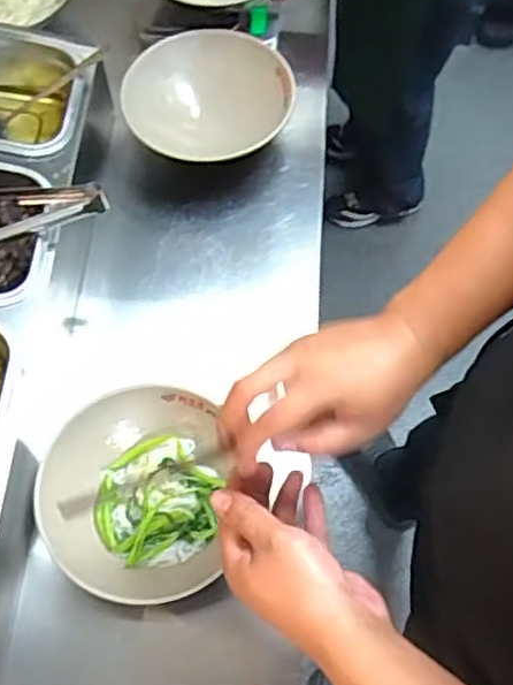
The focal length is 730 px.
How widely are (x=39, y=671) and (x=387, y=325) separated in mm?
495

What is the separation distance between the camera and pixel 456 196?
2.282 meters

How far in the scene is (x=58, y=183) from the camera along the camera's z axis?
0.820 metres

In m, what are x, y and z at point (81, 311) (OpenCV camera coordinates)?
(-0.244, -0.039, 1.003)

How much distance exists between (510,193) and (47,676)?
1.976 feet

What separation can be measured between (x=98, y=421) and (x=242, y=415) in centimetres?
26.8

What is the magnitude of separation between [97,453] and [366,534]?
3.220 feet

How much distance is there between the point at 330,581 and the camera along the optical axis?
443 millimetres

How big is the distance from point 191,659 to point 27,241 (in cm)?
46.1

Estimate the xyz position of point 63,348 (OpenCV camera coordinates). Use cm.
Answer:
(-27.3, 1.2, 101.7)

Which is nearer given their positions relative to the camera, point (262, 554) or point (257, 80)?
point (262, 554)

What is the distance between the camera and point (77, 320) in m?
1.000

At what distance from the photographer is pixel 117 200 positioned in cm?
99.5

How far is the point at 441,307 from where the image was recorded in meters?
0.498

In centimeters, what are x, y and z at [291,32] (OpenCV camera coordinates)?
(5.4, -48.3, 119.4)

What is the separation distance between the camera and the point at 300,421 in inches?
18.65

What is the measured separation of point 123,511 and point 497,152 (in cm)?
209.4

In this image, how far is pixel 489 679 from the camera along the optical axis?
0.466m

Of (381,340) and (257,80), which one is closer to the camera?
(381,340)

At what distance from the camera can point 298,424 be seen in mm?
474
